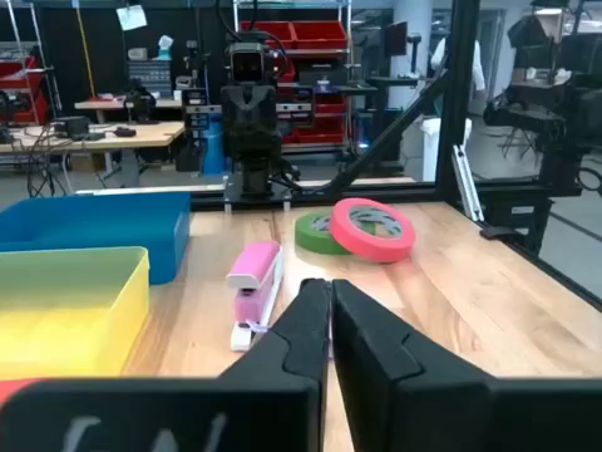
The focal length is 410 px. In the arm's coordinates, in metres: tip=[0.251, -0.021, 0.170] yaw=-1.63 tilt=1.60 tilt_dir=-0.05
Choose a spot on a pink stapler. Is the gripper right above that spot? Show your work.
Pink stapler: pixel (256, 274)
Going straight down, the gripper lands: below the picture
Gap right in the picture ≈ -0.045 m
Gap up in the picture ≈ 0.215 m
Picture right, in the arm's axes = (cos(yaw), sin(yaw)) = (cos(-1.63), sin(-1.63)) = (-0.059, -0.998)
Picture up, in the arm's axes = (-sin(yaw), cos(yaw)) = (0.998, -0.059)
Move = gap right × picture right + gap up × picture up = -0.045 × (-0.059, -0.998) + 0.215 × (0.998, -0.059) = (0.217, 0.032) m
New position = tip + move = (0.251, -0.021) + (0.217, 0.032) = (0.468, 0.011) m
Distance to move = √(0.217² + 0.032²) = 0.219 m
Lined up (within 0.02 m)? 0.219 ≥ 0.02, so no
